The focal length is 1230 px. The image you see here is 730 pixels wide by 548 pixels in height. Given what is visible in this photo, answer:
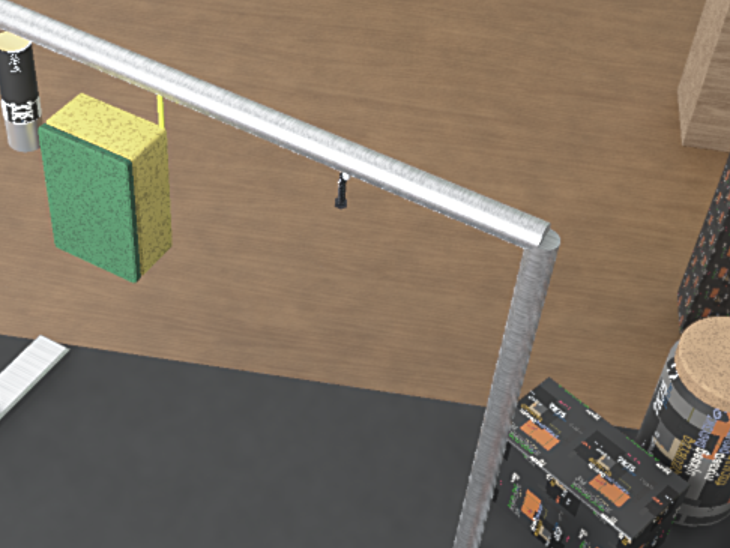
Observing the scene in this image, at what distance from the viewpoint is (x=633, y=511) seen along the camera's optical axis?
0.85m

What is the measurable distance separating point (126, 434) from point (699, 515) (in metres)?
0.44

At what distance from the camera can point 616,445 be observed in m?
0.89

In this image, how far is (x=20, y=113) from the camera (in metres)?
0.69

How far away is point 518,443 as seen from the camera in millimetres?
881

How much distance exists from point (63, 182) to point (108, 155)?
0.04m

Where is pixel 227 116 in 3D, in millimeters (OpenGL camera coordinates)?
(-68, 78, -606)

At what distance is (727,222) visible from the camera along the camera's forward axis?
6.808 feet

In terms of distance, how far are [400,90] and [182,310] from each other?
2.662 ft

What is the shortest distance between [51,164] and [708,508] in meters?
0.55

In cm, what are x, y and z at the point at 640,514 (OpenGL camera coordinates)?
(19.1, -16.6, -84.5)

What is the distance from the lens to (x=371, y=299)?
228.2 centimetres

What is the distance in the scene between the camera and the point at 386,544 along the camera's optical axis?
2.959 feet

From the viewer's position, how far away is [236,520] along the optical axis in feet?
2.97

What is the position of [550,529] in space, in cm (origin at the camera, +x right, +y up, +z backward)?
(13.6, -18.7, -89.5)

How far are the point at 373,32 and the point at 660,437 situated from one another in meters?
2.13

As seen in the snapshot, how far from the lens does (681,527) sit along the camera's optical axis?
0.93 metres
